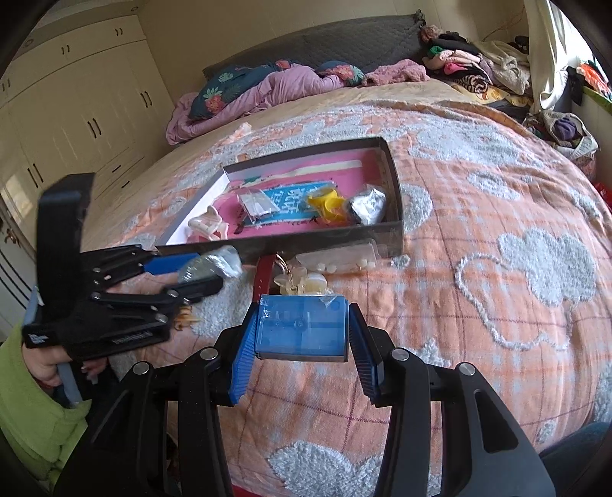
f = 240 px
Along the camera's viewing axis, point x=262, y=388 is 156 mm out.
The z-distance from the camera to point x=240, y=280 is 245 mm.
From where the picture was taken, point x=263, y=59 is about 1578 mm away.
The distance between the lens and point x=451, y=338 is 134 mm.
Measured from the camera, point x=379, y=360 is 70 mm away.
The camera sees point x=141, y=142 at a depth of 1923 mm.
